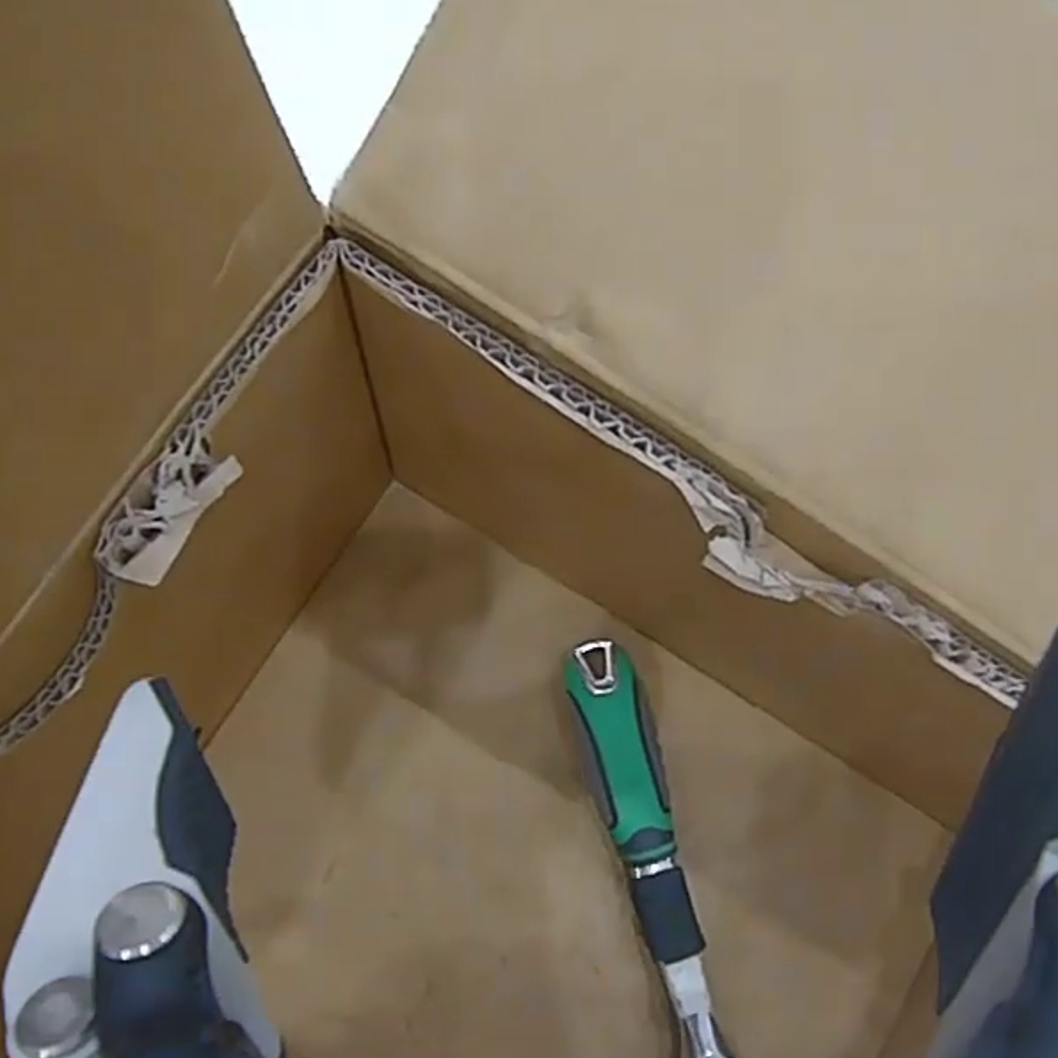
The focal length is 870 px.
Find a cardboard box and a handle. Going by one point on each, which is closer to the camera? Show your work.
Cardboard box: pixel (758, 290), depth: about 20.2 cm
Handle: pixel (623, 767), depth: about 32.1 cm
Compare the depths: 20.2 < 32.1
Closer: cardboard box
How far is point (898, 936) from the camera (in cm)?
35.2
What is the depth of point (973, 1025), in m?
0.08
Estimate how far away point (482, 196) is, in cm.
19.8
